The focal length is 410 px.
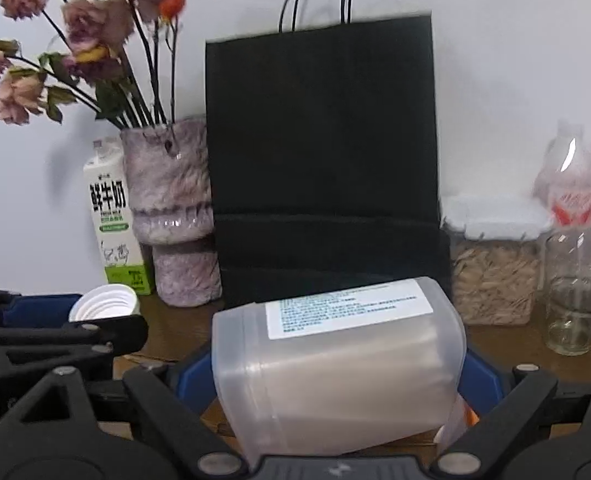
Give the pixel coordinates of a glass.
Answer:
(574, 307)

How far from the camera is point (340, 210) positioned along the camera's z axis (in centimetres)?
41.8

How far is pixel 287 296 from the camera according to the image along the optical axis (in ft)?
1.55

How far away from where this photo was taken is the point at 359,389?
11.0 cm

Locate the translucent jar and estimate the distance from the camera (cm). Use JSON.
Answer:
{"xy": [341, 373], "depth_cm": 11.0}

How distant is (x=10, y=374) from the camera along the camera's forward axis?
9.0 cm

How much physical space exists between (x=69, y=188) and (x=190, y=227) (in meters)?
0.39

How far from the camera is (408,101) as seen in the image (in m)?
0.35

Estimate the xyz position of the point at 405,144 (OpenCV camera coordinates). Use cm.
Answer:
(10.2, -9.0, 36.6)

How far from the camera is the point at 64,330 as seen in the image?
13.9cm

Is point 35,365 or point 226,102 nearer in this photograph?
point 35,365

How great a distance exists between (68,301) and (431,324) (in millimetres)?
189

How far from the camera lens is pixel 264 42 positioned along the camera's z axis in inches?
15.50

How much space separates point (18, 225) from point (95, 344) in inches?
34.87

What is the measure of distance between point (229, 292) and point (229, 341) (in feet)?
1.27

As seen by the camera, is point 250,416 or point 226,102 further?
point 226,102

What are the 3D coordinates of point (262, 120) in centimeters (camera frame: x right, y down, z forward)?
(-3.7, -12.6, 41.9)

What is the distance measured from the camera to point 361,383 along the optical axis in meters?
0.11

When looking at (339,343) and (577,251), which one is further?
(577,251)

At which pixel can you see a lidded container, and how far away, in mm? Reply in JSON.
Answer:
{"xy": [494, 263], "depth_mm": 382}
